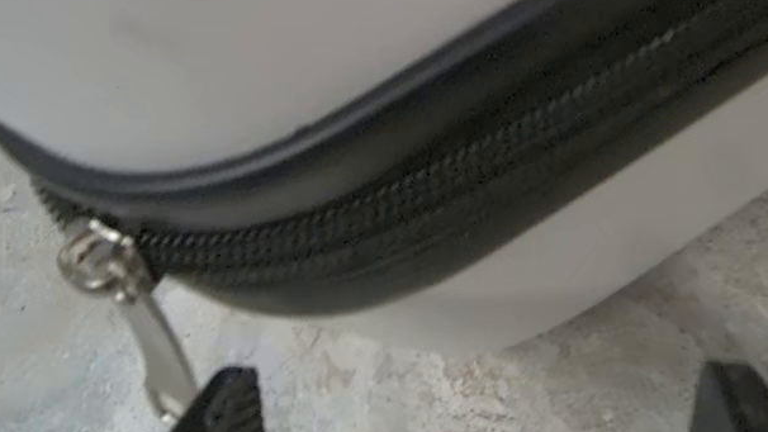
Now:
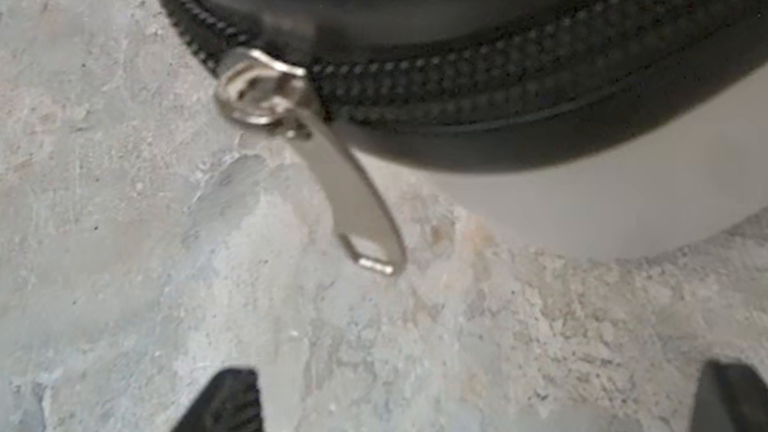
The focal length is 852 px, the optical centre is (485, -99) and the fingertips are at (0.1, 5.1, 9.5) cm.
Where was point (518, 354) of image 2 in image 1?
[422, 413]
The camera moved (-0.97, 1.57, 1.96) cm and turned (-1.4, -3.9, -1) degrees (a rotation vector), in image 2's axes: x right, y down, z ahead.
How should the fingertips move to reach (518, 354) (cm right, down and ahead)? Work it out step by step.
Match in image 1: (422, 413)
Lens distortion: small
Without the rotation = (422, 413) rotated by (1.4, 3.9, 1) degrees = (472, 383)
Shift in x = 472 − 518 = -46 px
Pixels from centre = 472 − 485 = -13 px
Depth = (focal length × move right − pixels from centre × move ahead) ÷ shift = (852 × (-0.97) − (-13) × 1.96) ÷ (-46) = (-826.44 − (-25.48)) ÷ (-46) = -800.96 ÷ (-46) = 17.4 cm
Right of the camera ≈ 0.7 cm
Down from the camera ≈ 8.6 cm
Offset = (right, down, depth) − fingertips = (0.7, 8.6, 17.4) − (0.1, 5.1, 9.5) = (0.6, 3.5, 7.9) cm
Would closing now pinch that exact spot? no
